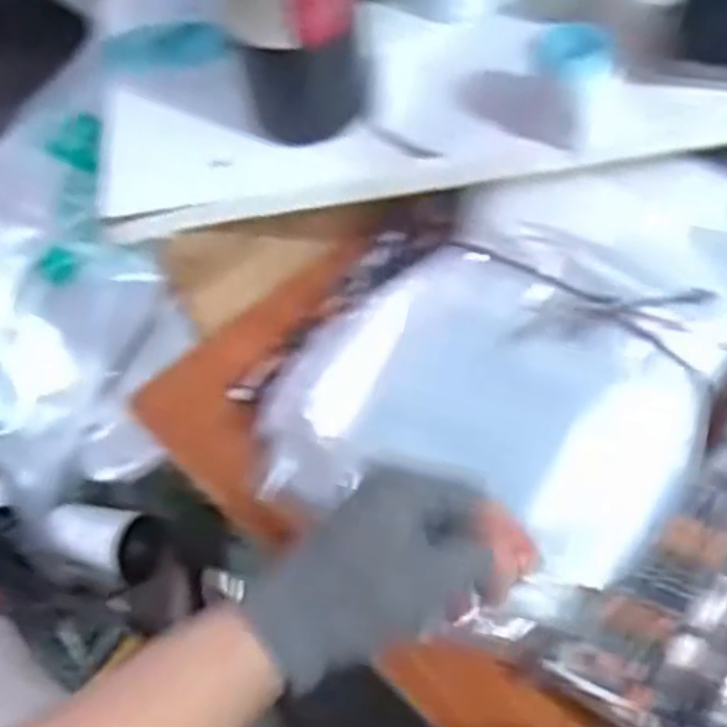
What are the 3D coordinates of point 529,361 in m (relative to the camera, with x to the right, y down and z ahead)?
(0.100, 0.000, 0.533)

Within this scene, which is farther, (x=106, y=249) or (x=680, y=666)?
(x=106, y=249)

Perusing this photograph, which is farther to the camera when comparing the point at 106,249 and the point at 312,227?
the point at 106,249

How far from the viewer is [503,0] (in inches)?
26.19

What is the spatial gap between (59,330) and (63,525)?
9.68 inches

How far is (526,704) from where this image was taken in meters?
0.475

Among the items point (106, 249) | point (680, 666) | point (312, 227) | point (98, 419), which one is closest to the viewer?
point (680, 666)

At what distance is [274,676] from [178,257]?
0.360 metres

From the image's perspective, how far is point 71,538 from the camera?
0.818 meters

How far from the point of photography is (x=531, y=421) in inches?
20.47

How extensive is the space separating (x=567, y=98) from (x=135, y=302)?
0.519m

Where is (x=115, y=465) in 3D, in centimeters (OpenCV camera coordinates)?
(-24.6, 10.3, 88.6)

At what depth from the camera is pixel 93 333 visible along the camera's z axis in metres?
0.946

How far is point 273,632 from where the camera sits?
1.133 ft

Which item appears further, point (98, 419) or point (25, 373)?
point (25, 373)

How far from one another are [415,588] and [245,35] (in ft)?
1.130

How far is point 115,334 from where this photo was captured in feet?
3.038

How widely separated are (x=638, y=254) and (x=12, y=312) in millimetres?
661

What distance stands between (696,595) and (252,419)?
0.994 ft

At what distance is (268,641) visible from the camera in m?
0.345

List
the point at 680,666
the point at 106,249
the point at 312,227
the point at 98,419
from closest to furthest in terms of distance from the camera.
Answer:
the point at 680,666 < the point at 312,227 < the point at 98,419 < the point at 106,249

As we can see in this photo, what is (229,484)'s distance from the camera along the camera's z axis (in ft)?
1.899

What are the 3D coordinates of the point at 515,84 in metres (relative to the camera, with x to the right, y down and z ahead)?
(0.095, -0.171, 0.570)
